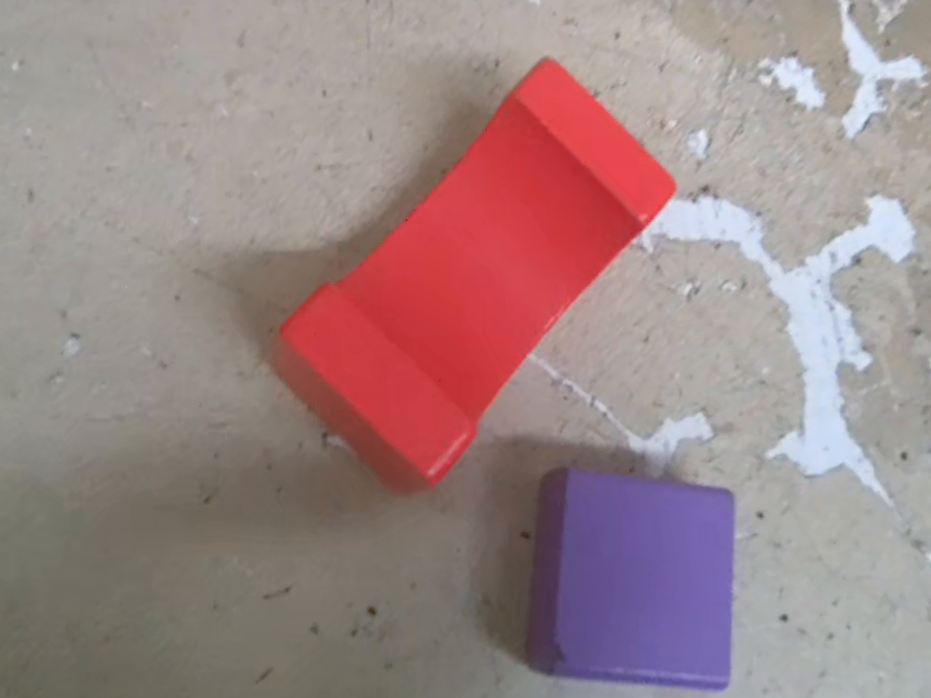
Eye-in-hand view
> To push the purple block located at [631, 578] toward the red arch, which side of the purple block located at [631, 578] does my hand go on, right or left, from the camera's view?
right
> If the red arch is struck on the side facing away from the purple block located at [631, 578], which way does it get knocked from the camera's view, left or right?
right
